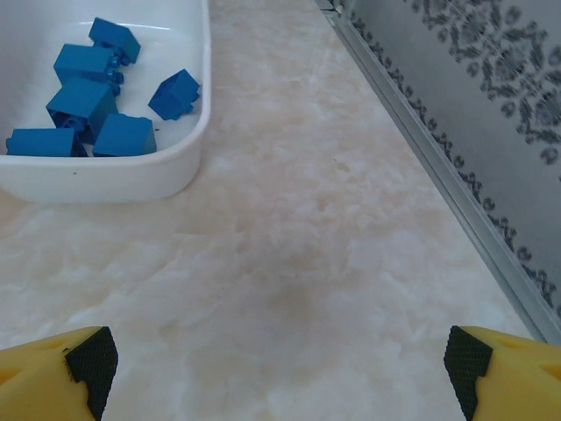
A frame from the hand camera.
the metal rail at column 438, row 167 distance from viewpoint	36 centimeters.
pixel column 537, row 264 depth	32 centimeters.
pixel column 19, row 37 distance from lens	28 centimeters.
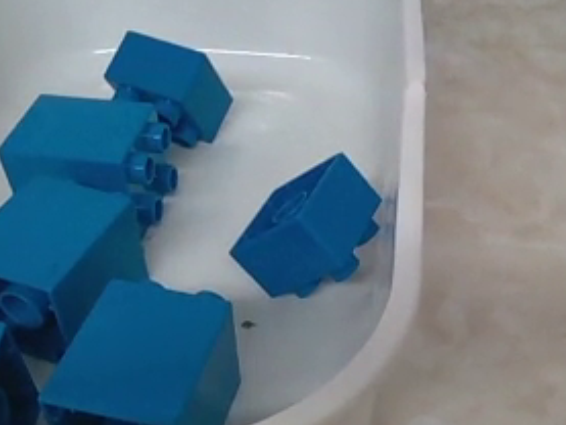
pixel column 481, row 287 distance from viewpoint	24 centimeters.
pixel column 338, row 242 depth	22 centimeters.
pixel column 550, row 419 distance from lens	20 centimeters.
